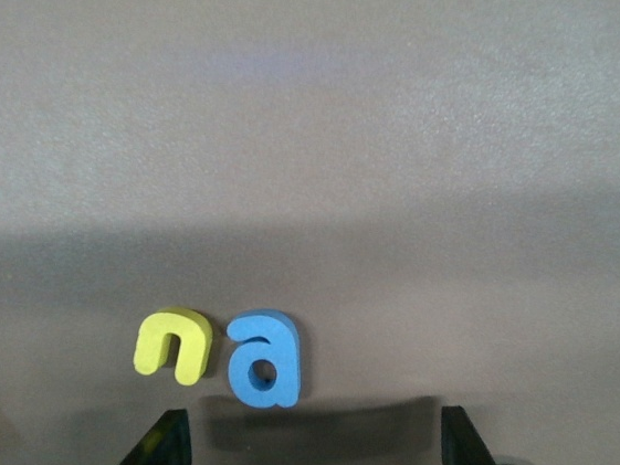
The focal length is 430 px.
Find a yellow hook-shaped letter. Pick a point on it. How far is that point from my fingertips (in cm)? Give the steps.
Where the fingertips would meet: at (316, 413), depth ~ 16.4 cm
Yellow hook-shaped letter: at (184, 323), depth ~ 14.2 cm
Ahead = object depth - fingertip depth = 14.2 - 16.4 = -2.2 cm
Right of the fingertips ~ -4.3 cm
Down from the fingertips ~ -3.8 cm
Distance = sqrt(ahead**2 + right**2 + down**2) = sqrt((-2.2)**2 + (-4.3)**2 + (-3.8)**2) = 6.1 cm
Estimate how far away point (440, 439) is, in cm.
15.6
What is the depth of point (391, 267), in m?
0.147
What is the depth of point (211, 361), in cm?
15.4
